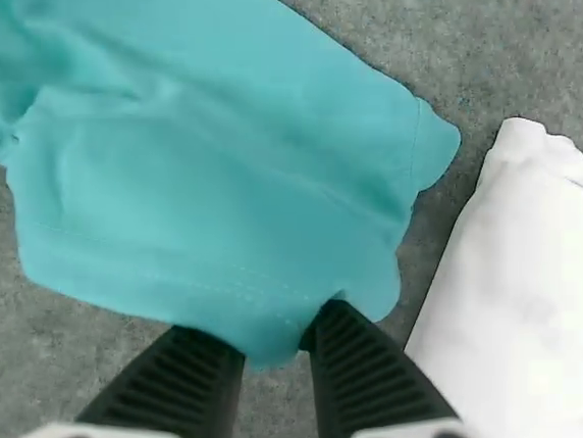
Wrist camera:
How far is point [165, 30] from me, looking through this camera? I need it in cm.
19.9 cm.
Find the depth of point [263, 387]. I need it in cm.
25.0 cm.
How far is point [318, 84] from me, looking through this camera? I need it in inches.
8.4 in.
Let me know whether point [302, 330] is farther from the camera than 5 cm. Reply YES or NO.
YES.
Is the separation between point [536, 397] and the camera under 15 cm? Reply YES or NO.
NO.
